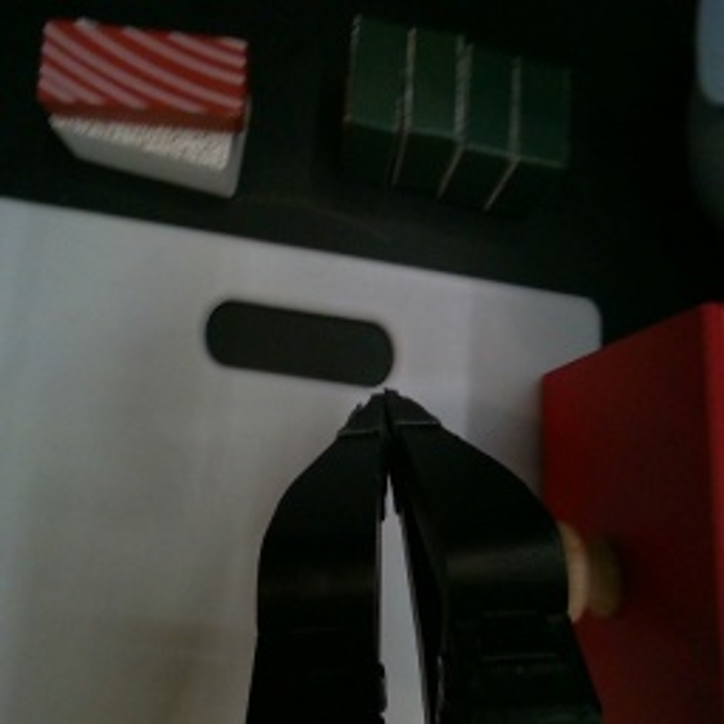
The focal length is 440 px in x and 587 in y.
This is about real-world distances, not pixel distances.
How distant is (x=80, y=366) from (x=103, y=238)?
4.3 centimetres

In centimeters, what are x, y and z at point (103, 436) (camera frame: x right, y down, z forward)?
(-10.7, 2.3, 18.4)

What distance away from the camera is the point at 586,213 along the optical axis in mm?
223

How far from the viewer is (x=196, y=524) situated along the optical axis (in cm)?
18.3

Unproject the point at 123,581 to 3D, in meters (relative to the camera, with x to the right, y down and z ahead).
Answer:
(-0.095, 0.066, 0.177)

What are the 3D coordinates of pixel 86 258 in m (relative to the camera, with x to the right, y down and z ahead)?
(-0.120, -0.034, 0.193)

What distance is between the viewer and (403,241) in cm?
21.0

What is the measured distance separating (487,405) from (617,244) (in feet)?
0.315

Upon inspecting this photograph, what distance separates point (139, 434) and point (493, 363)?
0.157 m

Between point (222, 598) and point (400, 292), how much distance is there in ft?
0.409

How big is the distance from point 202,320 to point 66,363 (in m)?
0.058

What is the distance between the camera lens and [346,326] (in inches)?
7.88

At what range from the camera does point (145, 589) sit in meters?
0.177

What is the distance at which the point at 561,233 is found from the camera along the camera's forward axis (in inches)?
8.66

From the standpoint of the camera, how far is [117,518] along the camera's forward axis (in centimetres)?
18.0

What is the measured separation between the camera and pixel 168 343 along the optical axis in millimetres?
192

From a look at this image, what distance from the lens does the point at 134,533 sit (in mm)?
180

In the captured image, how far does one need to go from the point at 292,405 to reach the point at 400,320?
0.056 metres
